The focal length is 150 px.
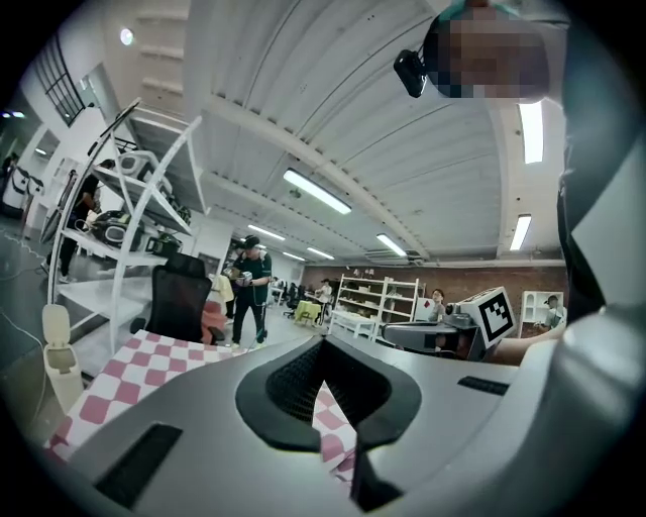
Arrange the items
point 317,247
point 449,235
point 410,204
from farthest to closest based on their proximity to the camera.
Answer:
1. point 317,247
2. point 449,235
3. point 410,204

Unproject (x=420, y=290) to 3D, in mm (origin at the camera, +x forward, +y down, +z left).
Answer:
(3881, 878, -2807)

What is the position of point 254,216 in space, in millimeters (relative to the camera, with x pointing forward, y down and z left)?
(4646, -1411, 2198)

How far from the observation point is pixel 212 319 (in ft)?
4.58

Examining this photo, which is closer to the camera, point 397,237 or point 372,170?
point 372,170

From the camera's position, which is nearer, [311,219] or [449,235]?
[449,235]

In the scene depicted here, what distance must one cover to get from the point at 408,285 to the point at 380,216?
237.0 cm

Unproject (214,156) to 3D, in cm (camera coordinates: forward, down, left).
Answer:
(214.8, -192.2, 199.1)

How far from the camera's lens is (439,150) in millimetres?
1265

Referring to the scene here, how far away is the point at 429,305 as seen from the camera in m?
3.23

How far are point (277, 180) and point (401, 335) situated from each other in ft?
10.29

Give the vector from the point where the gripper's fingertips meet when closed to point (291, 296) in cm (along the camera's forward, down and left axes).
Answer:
(477.7, 115.8, 102.8)

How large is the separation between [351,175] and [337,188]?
43.6 cm

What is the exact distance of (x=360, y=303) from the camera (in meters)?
4.71

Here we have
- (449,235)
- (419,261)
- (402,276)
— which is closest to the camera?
(449,235)

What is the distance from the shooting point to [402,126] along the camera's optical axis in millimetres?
1183

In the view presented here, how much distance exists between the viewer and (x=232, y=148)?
1.98 metres

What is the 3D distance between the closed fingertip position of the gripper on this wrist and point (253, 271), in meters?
1.97

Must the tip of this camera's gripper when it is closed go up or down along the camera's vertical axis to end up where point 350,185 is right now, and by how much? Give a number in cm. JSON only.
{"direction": "up", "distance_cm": 118.6}

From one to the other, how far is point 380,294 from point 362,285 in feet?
2.69

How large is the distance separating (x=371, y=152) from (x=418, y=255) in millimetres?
3408

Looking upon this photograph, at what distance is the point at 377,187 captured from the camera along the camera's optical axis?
2.23 meters

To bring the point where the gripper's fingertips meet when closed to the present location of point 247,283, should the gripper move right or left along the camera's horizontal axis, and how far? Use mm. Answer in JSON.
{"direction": "left", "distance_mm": 854}

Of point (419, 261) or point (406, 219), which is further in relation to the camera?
point (419, 261)

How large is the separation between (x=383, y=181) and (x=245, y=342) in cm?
332.9

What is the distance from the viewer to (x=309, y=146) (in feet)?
5.78

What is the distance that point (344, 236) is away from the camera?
4626 millimetres
